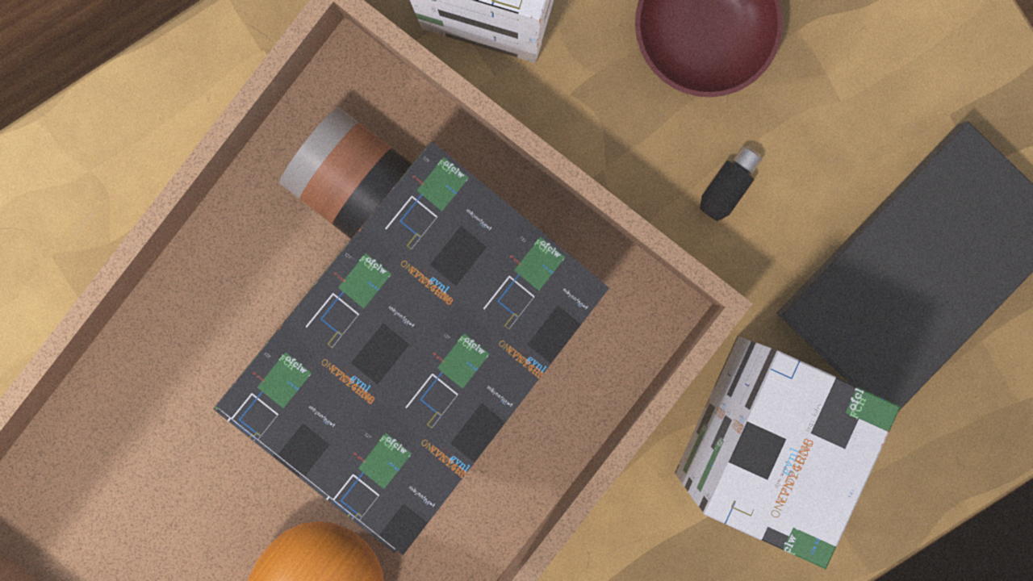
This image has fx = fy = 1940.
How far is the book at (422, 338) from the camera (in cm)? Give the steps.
Real size ≈ 18.8 cm
Opposite edges: (307, 483), (521, 215)
Apparent size = √((521 − 307)² + (483 − 215)²) = 343 px
Distance = focal length × real size / apparent size = 1940 × 18.8 / 343 = 106.3 cm
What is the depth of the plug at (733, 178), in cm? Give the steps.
Real size ≈ 4.7 cm
Opposite edges: (708, 214), (754, 150)
Apparent size = √((754 − 708)² + (214 − 150)²) = 79 px
Distance = focal length × real size / apparent size = 1940 × 4.7 / 79 = 115.4 cm
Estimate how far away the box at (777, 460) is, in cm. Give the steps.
Real size ≈ 9.0 cm
Opposite edges: (745, 532), (819, 370)
Apparent size = √((819 − 745)² + (532 − 370)²) = 178 px
Distance = focal length × real size / apparent size = 1940 × 9.0 / 178 = 98.1 cm
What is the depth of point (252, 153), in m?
1.158
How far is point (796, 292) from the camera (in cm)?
116.0
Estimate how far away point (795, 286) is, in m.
1.163
